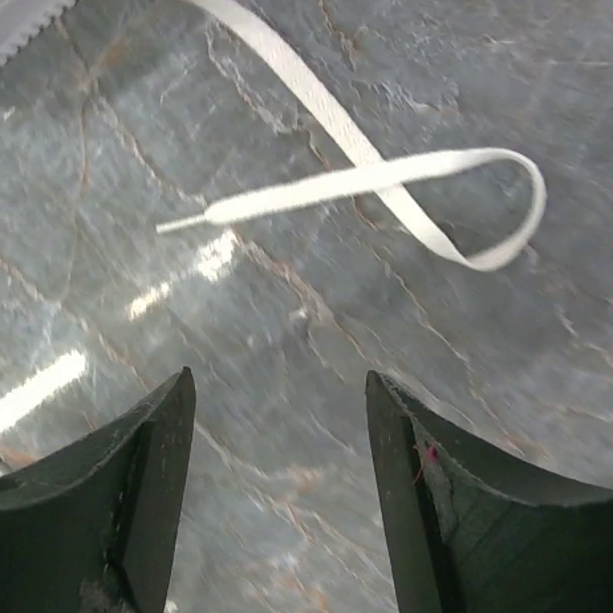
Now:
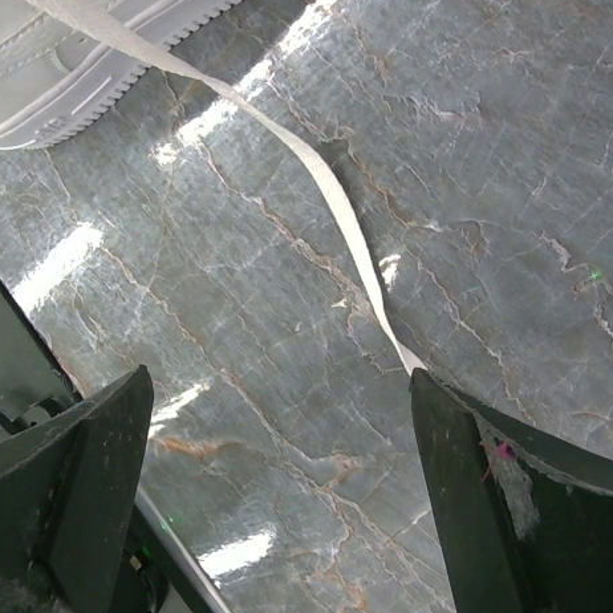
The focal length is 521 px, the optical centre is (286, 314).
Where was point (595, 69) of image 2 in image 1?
[575, 66]
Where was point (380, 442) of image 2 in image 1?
[342, 451]
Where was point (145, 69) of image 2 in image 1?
[39, 29]
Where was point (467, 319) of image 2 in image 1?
[435, 323]
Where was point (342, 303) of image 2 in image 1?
[302, 312]
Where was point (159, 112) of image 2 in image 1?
[63, 86]
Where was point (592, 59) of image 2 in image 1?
[573, 54]
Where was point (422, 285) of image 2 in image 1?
[390, 291]
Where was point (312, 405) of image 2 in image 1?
[267, 420]
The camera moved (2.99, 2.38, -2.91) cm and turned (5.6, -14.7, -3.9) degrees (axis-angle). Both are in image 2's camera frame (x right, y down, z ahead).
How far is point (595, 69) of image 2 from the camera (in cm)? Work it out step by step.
Same point in image 1: (575, 66)
Lens distortion: small
With the camera's turn undone = (575, 66) rotated by (-5.6, 14.7, 3.9) degrees = (783, 110)
Disparity in x = 783 - 595 = 188 px
Pixels from centre = 783 - 286 = 497 px
Depth = (focal length × move right - pixels from centre × move ahead) / disparity = (521 × 2.99 - 497 × (-2.91)) / 188 = (1557.79 - (-1446.27)) / 188 = 3004.06 / 188 = 16.0 cm
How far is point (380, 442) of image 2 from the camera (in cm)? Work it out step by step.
Same point in image 1: (342, 451)
Lens distortion: small
With the camera's turn undone = (342, 451) rotated by (-5.6, 14.7, 3.9) degrees = (476, 527)
Disparity in x = 476 - 380 = 96 px
Pixels from centre = 476 - 286 = 190 px
Depth = (focal length × move right - pixels from centre × move ahead) / disparity = (521 × 2.99 - 190 × (-2.91)) / 96 = (1557.79 - (-552.9)) / 96 = 2110.69 / 96 = 22.0 cm
